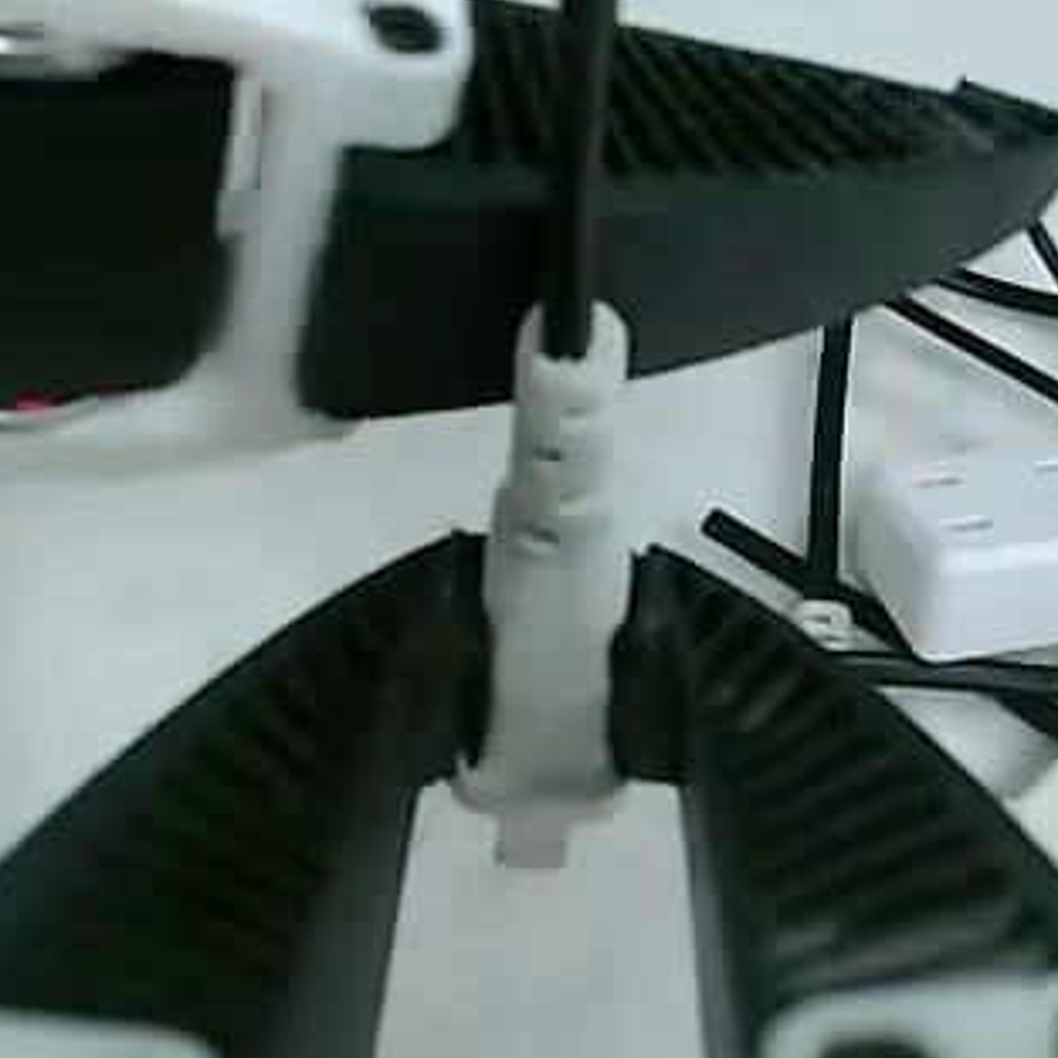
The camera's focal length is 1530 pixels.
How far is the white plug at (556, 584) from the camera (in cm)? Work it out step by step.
Actual size ≈ 1.1 cm
Edge pixels: (481, 580), (627, 588)
Size in the image = sqrt((627 - 481)^2 + (588 - 580)^2) = 146 px
Distance = focal length * actual size / size in the image = 1530 * 1.1 / 146 = 11.5 cm
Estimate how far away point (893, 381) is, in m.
0.289
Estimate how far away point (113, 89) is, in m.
0.087
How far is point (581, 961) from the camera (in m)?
0.215
